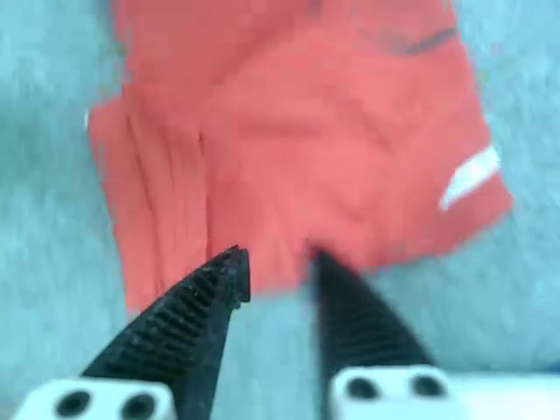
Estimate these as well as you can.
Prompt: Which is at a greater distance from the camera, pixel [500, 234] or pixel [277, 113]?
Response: Pixel [500, 234]

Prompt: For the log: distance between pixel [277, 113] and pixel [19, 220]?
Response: Approx. 13.8 centimeters

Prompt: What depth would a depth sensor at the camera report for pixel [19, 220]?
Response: Approx. 19.5 centimeters

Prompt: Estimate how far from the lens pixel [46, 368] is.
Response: Approx. 21.2 centimeters

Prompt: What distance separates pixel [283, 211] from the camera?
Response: Approx. 21.3 centimeters

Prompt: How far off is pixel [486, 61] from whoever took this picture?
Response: Approx. 21.2 centimeters

